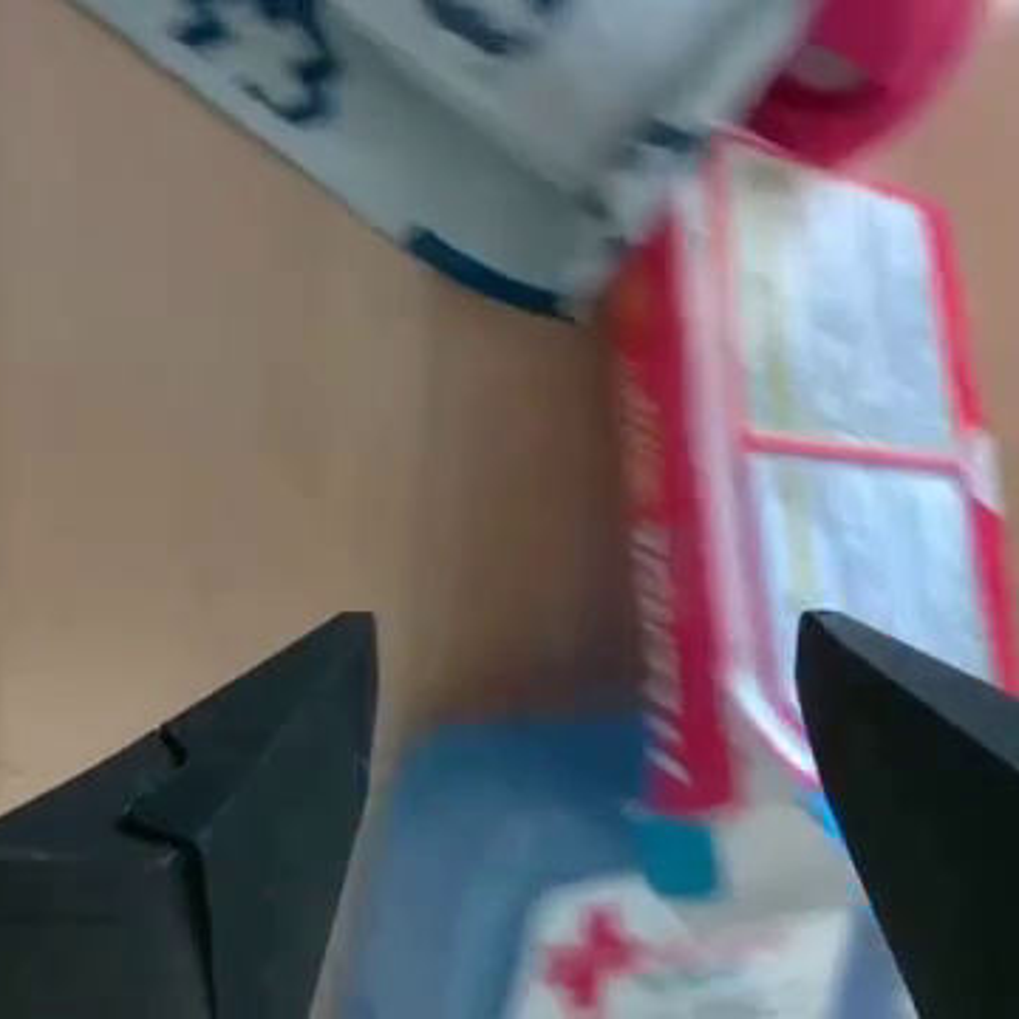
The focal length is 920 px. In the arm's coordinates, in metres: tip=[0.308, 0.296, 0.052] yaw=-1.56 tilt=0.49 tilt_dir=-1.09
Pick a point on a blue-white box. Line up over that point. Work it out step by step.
Blue-white box: pixel (587, 907)
Spot straight below the gripper: (439, 569)
Gap right in the picture ~ 0.010 m
Gap up in the picture ~ -0.046 m
Picture right, in the arm's axes = (cos(yaw), sin(yaw)) = (cos(-1.56), sin(-1.56)) = (0.011, -1.000)
Picture up, in the arm's axes = (-sin(yaw), cos(yaw)) = (1.000, 0.011)
Move = gap right * picture right + gap up * picture up = 0.010 * (0.011, -1.000) + (-0.046) * (1.000, 0.011) = (-0.046, -0.011) m
New position = tip + move = (0.308, 0.296) + (-0.046, -0.011) = (0.262, 0.285) m
Distance to move = sqrt((-0.046)**2 + (-0.011)**2) = 0.047 m
Lined up to begin with (within 0.02 m)? 0.047 >= 0.02, so no
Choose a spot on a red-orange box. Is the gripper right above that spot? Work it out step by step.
Red-orange box: pixel (813, 425)
Spot straight below the gripper: (439, 569)
Gap right in the picture ~ 0.053 m
Gap up in the picture ~ 0.025 m
Picture right, in the arm's axes = (cos(yaw), sin(yaw)) = (cos(-1.56), sin(-1.56)) = (0.011, -1.000)
Picture up, in the arm's axes = (-sin(yaw), cos(yaw)) = (1.000, 0.011)
Move = gap right * picture right + gap up * picture up = 0.053 * (0.011, -1.000) + 0.025 * (1.000, 0.011) = (0.026, -0.053) m
New position = tip + move = (0.308, 0.296) + (0.026, -0.053) = (0.334, 0.243) m
Distance to move = sqrt(0.026**2 + (-0.053)**2) = 0.059 m
Lined up (within 0.02 m)? 0.059 >= 0.02, so no
